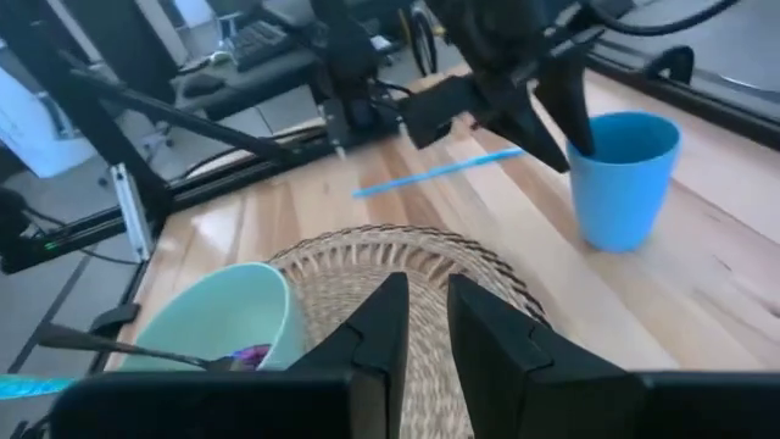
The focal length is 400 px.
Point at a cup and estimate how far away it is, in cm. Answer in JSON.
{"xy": [622, 177], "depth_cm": 28.9}
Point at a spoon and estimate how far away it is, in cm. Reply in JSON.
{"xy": [61, 337], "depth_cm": 32.1}
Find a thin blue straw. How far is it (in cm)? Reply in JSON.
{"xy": [491, 157], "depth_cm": 52.9}
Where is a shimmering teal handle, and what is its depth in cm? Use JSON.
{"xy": [20, 385], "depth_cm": 28.0}
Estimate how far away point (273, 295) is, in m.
0.342
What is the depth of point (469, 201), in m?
0.470
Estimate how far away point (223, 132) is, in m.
0.627
